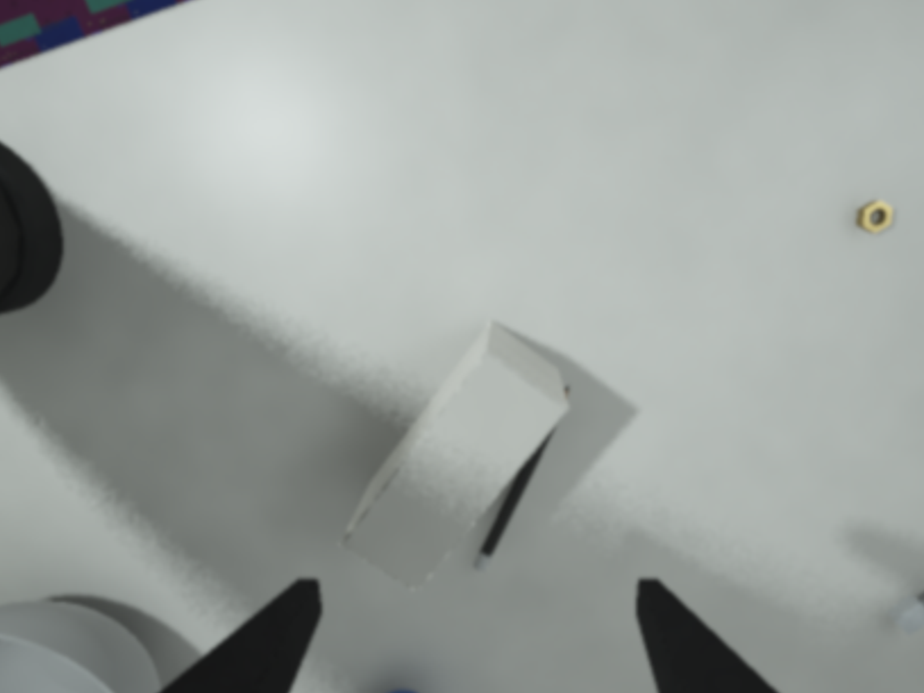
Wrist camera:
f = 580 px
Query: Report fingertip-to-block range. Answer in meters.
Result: 0.106
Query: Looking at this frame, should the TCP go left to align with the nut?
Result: no
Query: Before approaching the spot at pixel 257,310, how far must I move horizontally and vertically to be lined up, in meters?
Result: left by 0.121, up by 0.041
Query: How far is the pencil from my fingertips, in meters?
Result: 0.174
